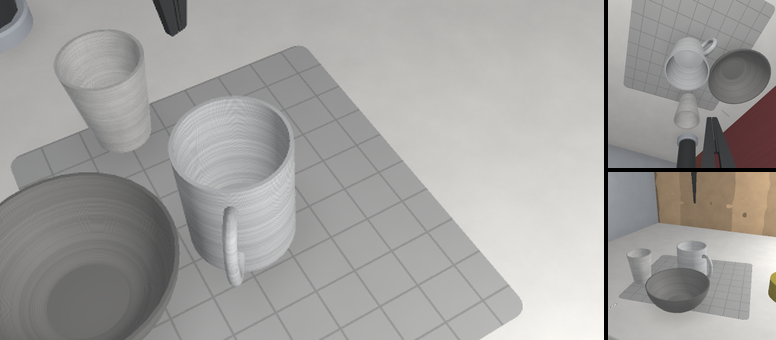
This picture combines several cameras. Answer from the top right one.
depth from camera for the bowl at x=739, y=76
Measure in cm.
37.6
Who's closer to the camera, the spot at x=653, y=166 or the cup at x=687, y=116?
cup at x=687, y=116
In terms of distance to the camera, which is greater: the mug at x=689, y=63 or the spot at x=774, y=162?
spot at x=774, y=162
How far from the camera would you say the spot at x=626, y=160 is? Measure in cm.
55.4
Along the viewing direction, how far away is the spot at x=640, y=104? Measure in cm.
44.7
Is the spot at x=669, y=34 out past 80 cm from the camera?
no
